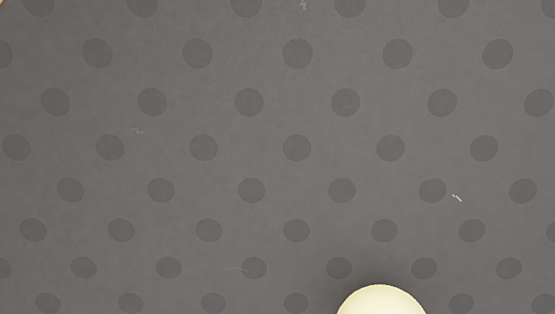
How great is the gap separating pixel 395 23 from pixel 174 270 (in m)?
0.147

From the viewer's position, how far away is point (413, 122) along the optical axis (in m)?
0.210

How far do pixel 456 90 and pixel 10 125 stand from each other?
0.185m

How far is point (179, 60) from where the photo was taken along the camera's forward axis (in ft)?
0.670

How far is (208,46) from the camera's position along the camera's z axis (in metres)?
0.202

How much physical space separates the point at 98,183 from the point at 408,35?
0.145m

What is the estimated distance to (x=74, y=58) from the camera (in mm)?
205

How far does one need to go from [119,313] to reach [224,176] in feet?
0.298

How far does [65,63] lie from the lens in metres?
0.206

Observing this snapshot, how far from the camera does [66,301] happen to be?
0.247 meters

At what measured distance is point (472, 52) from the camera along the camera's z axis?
0.655 ft

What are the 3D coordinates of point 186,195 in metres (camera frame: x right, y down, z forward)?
(-0.040, 0.017, 0.225)

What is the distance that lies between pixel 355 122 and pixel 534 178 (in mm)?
83

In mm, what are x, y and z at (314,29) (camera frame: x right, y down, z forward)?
(15, -50, 198)

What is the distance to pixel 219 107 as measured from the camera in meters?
0.211

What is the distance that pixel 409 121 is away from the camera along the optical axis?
21.0 centimetres

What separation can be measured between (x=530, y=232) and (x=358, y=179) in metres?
0.084

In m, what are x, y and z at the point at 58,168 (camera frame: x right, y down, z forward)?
(-0.095, 0.005, 0.222)
